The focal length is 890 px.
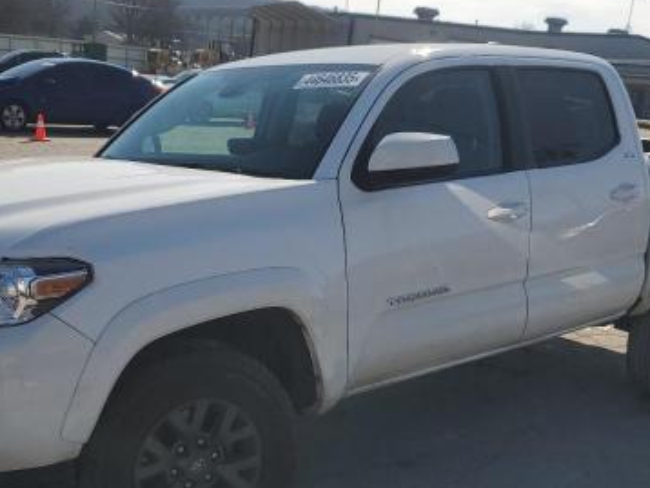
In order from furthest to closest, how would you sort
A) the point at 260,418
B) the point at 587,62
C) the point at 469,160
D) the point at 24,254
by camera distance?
the point at 587,62
the point at 469,160
the point at 260,418
the point at 24,254

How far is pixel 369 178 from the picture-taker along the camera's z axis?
3426 millimetres

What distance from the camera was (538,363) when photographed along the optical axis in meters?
5.92

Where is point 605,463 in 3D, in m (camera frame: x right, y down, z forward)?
(1.35, 1.06, 4.36)

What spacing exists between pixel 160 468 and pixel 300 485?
3.66ft

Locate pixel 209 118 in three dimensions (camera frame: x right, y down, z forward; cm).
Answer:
(-54, -58, 415)

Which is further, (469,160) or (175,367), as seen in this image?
(469,160)

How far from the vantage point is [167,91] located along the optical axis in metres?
4.70

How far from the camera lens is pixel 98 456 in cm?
275

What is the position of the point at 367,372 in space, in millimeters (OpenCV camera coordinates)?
(167, 509, 3527)

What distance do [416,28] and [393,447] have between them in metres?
51.8

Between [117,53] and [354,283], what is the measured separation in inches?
2540

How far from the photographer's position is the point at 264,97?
4051 millimetres

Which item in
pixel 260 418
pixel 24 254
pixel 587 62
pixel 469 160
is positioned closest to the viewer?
pixel 24 254

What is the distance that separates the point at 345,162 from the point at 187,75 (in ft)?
6.21

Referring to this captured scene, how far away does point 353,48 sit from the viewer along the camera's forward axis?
4.42m

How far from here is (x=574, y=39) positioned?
58768mm

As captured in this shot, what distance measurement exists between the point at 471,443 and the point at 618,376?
1.72 meters

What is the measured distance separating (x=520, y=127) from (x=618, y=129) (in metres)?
0.85

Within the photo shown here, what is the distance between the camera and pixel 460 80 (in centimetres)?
406

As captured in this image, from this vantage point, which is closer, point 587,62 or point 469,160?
point 469,160

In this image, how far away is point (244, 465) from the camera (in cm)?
311

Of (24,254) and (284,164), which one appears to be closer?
(24,254)
